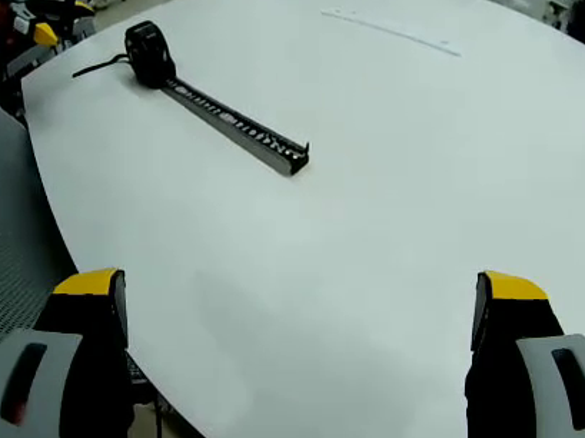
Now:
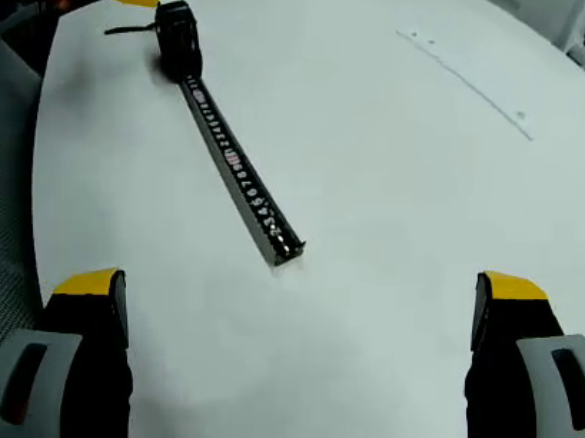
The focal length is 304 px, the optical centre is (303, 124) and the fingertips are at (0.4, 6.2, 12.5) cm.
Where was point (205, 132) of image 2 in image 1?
[198, 112]
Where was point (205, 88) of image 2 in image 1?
[184, 83]
